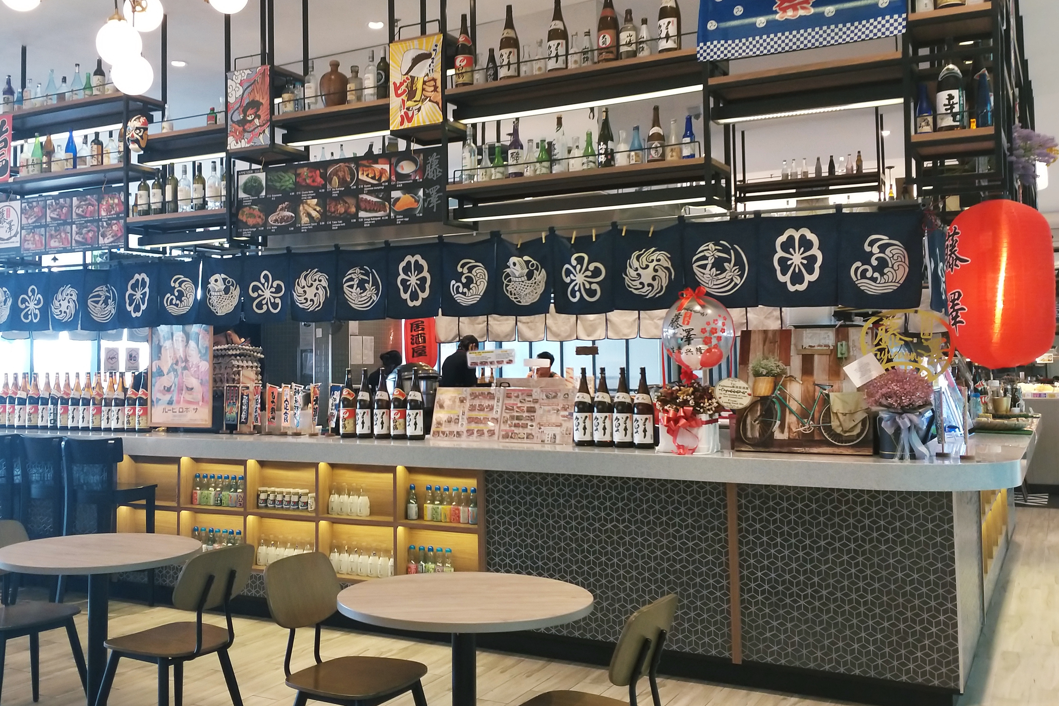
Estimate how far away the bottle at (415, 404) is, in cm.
580.1
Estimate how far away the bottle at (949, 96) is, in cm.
407.7
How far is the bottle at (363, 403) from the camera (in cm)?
594.2
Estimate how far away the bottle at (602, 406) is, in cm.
523.9
